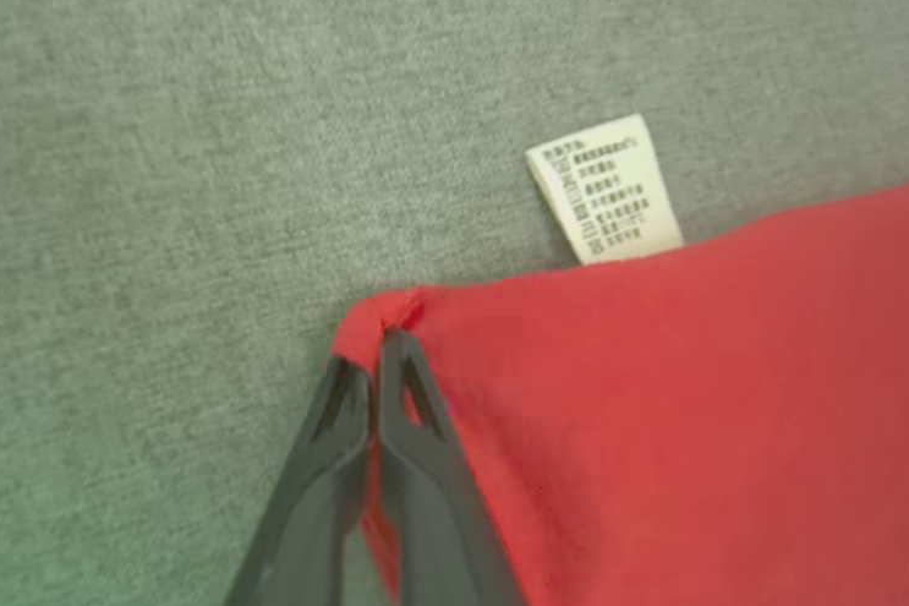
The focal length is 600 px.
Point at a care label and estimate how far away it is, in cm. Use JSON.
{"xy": [596, 165], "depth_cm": 11.5}
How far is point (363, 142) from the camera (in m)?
0.101
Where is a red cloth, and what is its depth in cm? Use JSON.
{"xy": [803, 416], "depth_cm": 12.5}
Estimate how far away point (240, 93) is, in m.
0.095
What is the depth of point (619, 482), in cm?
11.1
